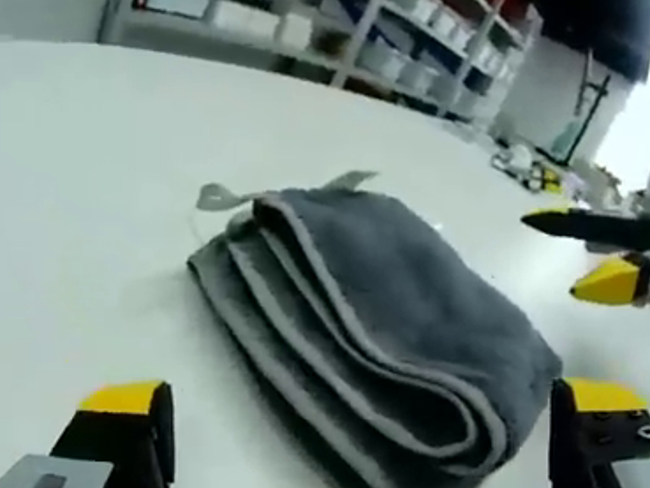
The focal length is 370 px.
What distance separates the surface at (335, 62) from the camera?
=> Approx. 234.7 centimeters.
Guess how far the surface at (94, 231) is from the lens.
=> Approx. 21.0 centimeters.
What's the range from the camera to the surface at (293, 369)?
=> Approx. 15.1 centimeters.
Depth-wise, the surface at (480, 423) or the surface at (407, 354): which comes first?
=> The surface at (480, 423).
